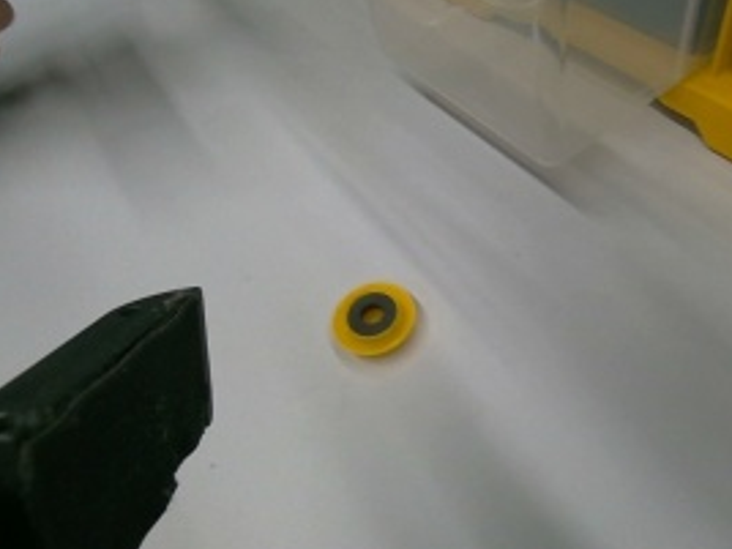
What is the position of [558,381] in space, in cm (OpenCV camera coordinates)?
(6.1, 3.4, 18.3)

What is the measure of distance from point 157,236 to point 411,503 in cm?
16.2

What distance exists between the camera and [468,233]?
0.744 ft

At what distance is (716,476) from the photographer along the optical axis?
0.506 ft

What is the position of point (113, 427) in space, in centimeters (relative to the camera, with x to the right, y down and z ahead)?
(-2.8, 1.7, 7.1)

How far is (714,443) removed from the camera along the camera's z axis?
0.16 metres

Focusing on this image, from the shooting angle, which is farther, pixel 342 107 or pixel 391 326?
pixel 342 107

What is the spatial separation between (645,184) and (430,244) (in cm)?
8.8

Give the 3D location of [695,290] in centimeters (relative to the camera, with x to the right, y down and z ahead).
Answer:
(11.1, 0.6, 18.8)

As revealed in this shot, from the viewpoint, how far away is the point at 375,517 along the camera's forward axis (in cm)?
17.4

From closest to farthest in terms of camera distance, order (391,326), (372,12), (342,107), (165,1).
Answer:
(391,326) → (372,12) → (342,107) → (165,1)

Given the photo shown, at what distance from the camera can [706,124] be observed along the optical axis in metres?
0.22

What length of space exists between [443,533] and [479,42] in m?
0.15

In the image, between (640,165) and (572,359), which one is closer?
(572,359)

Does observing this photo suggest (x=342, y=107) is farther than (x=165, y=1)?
No

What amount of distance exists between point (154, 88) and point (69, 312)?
146 mm

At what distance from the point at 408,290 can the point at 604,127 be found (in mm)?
93

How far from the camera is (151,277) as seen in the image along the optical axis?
25.3 cm

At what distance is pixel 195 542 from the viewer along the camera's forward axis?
18.4 cm

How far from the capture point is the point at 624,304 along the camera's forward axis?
0.19 meters

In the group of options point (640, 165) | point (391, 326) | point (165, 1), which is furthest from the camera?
point (165, 1)

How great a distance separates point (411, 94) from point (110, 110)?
0.546ft

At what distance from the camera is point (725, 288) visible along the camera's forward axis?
18.6cm
